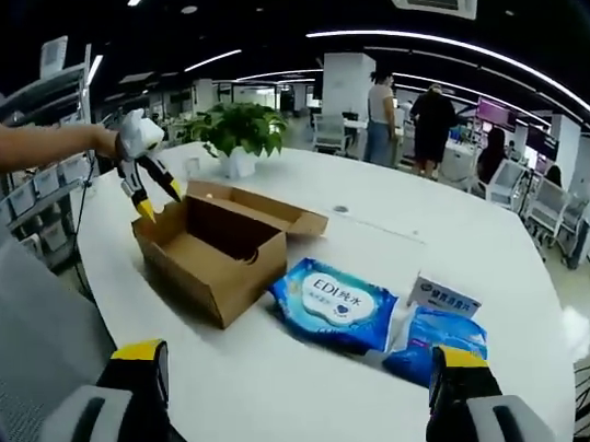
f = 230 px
Question: Given 400 centimetres, is pixel (440, 154) nearer the camera than that?
Answer: yep

Question: Given 1000 centimetres, is pixel (367, 115) nearer the camera than that?
Answer: yep

Question: Given 600 centimetres, is pixel (315, 129) nearer the camera than that?
Answer: yep

Question: Given 52 centimetres, is pixel (317, 197) nearer the camera than that?
Answer: nope

Question: Given 500 centimetres, is pixel (443, 96) nearer the camera than that?
Answer: yep

Question: Given 100 centimetres, is pixel (220, 151) nearer the camera than that?
Answer: yep

Question: Depth of pixel (206, 132) from the viewer (cm)? Roughly is fine. Write numbers in words.
Answer: seventy-five centimetres

